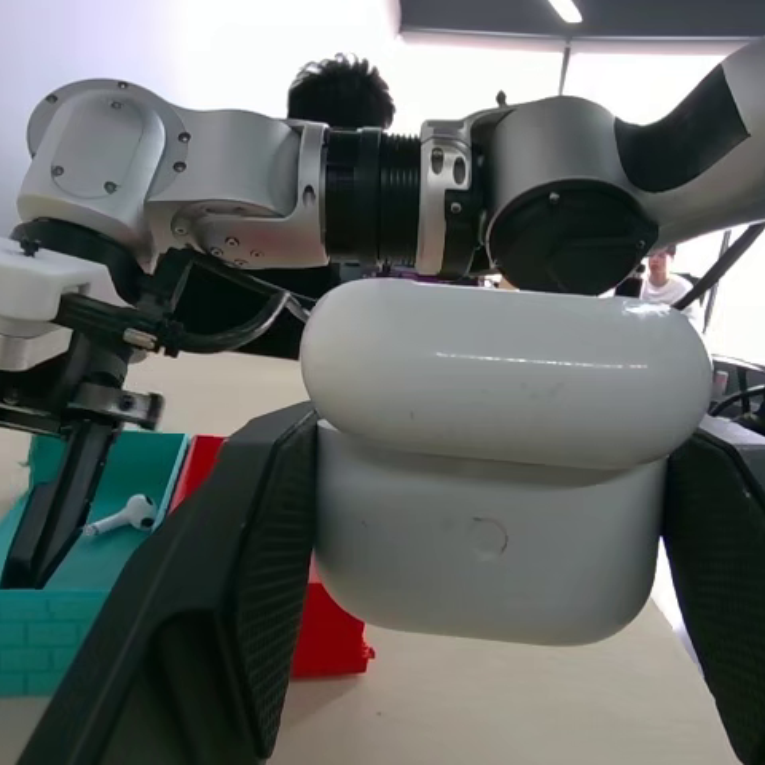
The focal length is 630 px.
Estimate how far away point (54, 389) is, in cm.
20.8
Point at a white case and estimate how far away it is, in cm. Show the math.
Position in the image: (501, 461)
Opposite edges: (319, 449), (664, 479)
Size in pixels = √((664 − 319)² + (479 − 449)²) = 346 px
Physical size ≈ 4.7 cm
Distance = focal length × physical size ÷ size in pixels = 630 × 4.7 ÷ 346 = 8.6 cm
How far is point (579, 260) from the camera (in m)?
0.261
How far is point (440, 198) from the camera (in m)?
0.252
